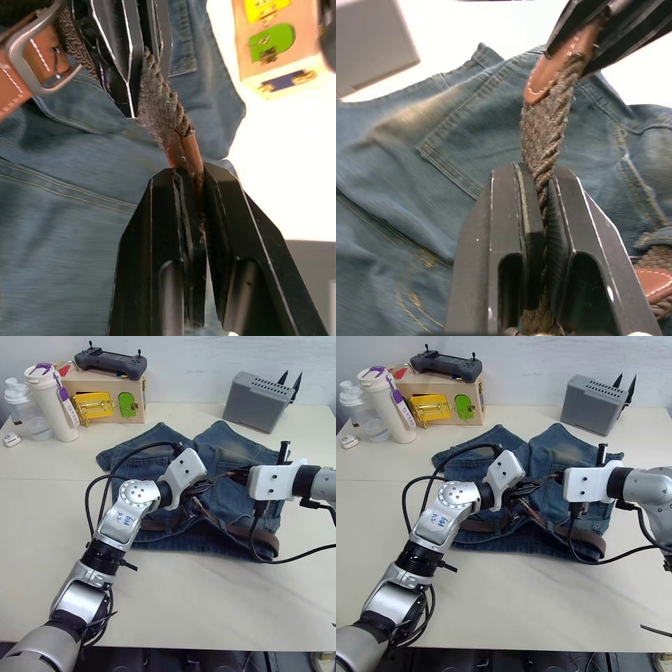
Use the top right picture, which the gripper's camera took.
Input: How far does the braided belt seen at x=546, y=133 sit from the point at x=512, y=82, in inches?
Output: 8.3 inches
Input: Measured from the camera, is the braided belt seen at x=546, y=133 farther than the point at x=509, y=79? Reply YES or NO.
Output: NO
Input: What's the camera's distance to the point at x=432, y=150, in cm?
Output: 26.2 centimeters
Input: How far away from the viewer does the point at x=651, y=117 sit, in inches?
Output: 10.1 inches
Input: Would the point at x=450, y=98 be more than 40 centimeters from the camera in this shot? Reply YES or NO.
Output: NO
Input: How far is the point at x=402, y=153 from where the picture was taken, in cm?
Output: 26.2 centimeters
